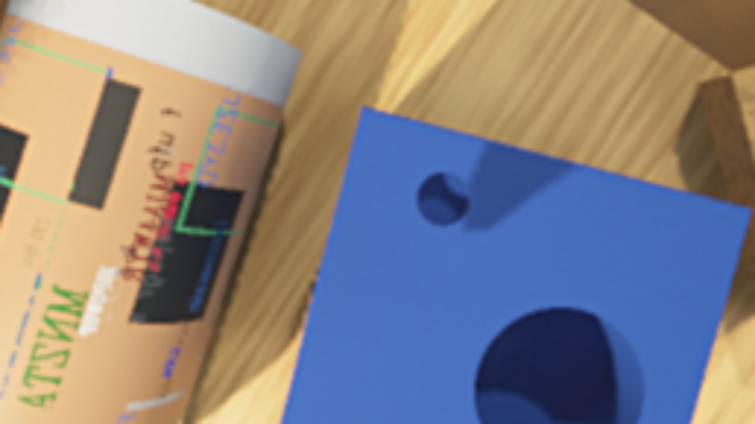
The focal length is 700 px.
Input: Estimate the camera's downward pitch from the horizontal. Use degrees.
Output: 84
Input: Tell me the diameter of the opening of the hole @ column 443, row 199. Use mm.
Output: 12
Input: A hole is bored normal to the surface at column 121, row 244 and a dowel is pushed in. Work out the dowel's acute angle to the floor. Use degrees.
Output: 61
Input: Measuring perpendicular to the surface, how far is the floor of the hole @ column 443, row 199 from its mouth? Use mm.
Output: 7
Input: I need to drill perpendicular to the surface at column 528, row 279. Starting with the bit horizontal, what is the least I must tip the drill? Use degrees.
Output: 90
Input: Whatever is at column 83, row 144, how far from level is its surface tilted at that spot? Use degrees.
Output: 7
